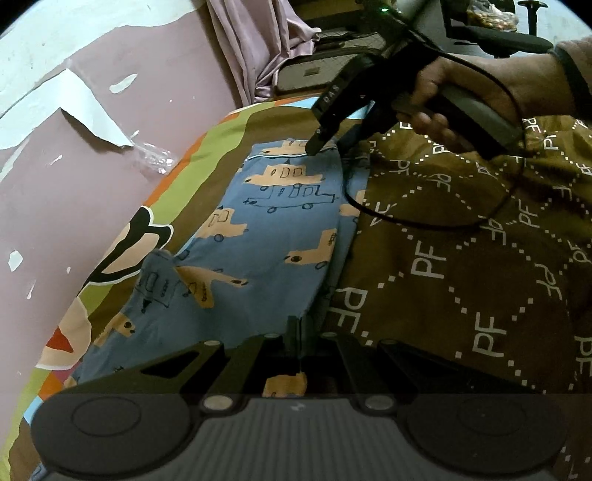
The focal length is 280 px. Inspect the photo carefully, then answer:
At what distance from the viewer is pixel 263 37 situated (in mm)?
521

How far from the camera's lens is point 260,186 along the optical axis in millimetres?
328

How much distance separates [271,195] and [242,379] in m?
0.263

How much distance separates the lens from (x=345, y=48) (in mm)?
527

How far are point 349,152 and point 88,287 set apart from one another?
0.392 m

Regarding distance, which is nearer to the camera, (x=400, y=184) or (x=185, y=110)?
(x=400, y=184)

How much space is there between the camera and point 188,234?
0.319 metres

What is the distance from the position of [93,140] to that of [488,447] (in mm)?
539

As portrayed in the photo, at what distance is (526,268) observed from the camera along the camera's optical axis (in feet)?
0.530

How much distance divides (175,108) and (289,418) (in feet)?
1.962

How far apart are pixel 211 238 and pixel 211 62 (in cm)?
51.5

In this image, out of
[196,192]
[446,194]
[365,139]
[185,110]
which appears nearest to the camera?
[446,194]

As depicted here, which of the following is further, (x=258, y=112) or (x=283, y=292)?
(x=258, y=112)

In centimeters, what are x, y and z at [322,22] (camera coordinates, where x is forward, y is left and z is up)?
(58.3, -6.2, 66.1)

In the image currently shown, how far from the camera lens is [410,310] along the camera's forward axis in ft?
0.577

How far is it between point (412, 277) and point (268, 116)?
1.235 feet

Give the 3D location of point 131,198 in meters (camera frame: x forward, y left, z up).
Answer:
(0.428, 0.310, 0.098)

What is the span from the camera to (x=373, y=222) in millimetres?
240

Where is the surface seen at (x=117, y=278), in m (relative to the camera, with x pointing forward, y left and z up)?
(0.299, 0.238, -0.034)

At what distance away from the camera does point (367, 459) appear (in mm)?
40

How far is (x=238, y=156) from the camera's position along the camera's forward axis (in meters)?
0.413

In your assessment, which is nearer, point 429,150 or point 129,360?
point 129,360

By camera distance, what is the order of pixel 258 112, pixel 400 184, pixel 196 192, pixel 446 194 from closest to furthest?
pixel 446 194
pixel 400 184
pixel 196 192
pixel 258 112
